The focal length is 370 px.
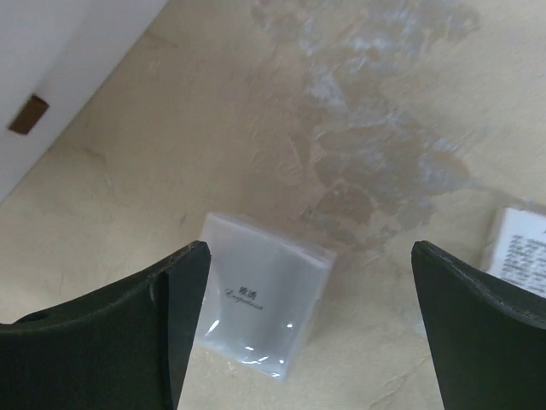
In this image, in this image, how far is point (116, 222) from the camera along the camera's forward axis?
0.750 ft

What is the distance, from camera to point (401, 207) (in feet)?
0.62

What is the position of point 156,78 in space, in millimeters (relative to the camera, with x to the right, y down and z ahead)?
(-68, -75, 228)

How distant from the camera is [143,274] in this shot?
11.1 centimetres

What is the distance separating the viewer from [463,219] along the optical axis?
182mm

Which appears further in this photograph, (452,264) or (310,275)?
(310,275)

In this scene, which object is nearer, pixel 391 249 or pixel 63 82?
pixel 391 249

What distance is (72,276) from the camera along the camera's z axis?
233 mm

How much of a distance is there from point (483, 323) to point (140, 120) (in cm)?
20.9

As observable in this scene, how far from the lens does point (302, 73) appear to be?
0.21 metres

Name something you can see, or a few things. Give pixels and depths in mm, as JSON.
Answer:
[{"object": "brown knob", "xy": [27, 114], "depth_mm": 211}, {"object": "white cube box", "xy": [262, 295], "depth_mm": 155}]

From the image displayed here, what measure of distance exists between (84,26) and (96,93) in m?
0.05

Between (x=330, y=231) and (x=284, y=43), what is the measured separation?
10.9 centimetres

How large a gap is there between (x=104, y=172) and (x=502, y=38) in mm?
236

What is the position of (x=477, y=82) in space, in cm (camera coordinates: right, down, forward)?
(10.8, -6.5, 18.5)

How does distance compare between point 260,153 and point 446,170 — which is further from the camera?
point 260,153

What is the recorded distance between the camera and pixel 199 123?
8.67 inches

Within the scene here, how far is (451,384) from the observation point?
10.3 cm
